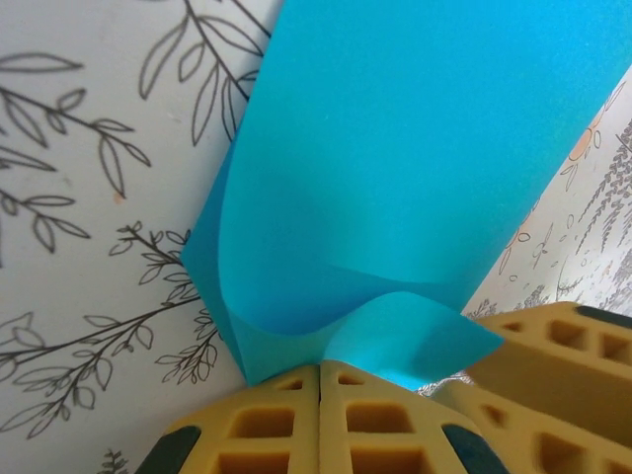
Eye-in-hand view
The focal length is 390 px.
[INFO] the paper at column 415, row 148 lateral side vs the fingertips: right
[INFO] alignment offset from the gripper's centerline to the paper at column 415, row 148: right by 19 mm, up by 54 mm
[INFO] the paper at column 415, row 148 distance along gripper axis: 8 mm
